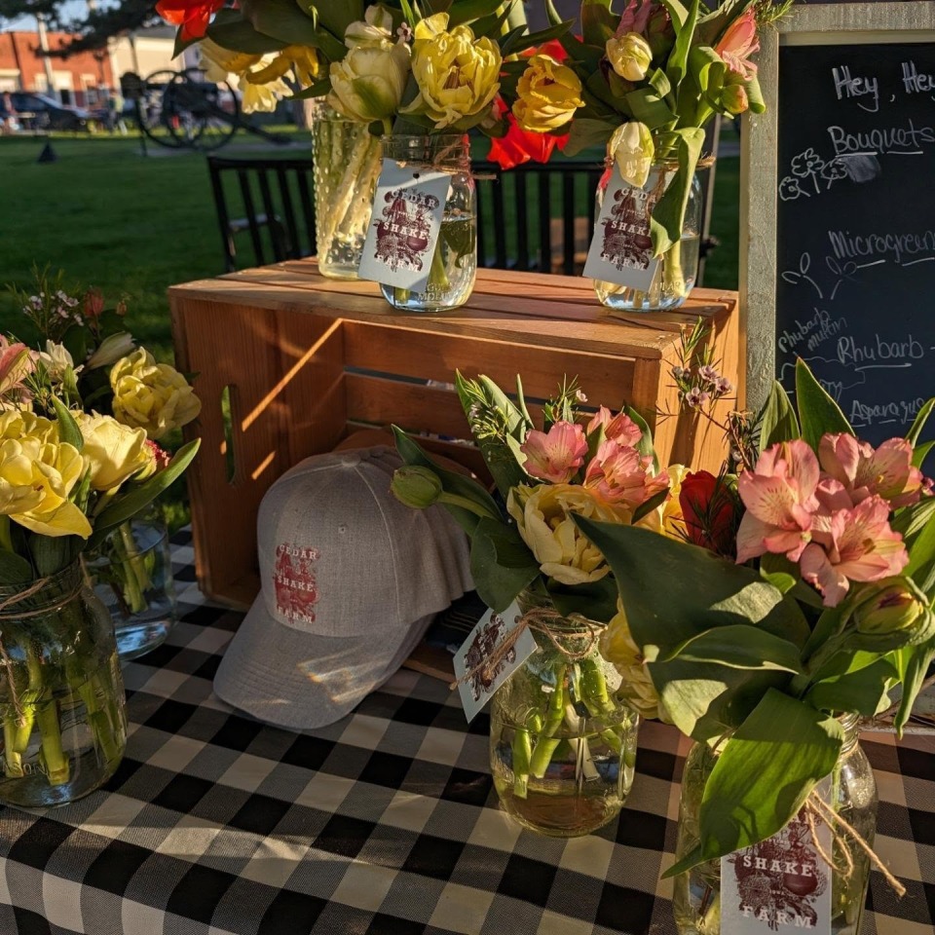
Looking at the picture, what's the actual width of the clear glass vase located at (x=562, y=734)? Answer in cm. about 10.2 centimetres
Before the grasp: does the gray baseball cap located at (x=339, y=590) fit within a 40 centimetres grip aperture? Return a boolean. true
Before I pick it up, is the mason jar located at (x=454, y=224) wider than 20 centimetres? Return a boolean. false
Would you say the mason jar located at (x=454, y=224) or the bouquet of flowers located at (x=548, y=564) is farther from the camera? the mason jar
How long is the bouquet of flowers located at (x=548, y=564) please? Answer in cm. about 29.3 centimetres
real length of the clear glass vase located at (x=562, y=734)? Answer in cm. about 16.3 centimetres
From end to end, how long is the mason jar located at (x=454, y=224)? Answer in cm. about 13.7 centimetres
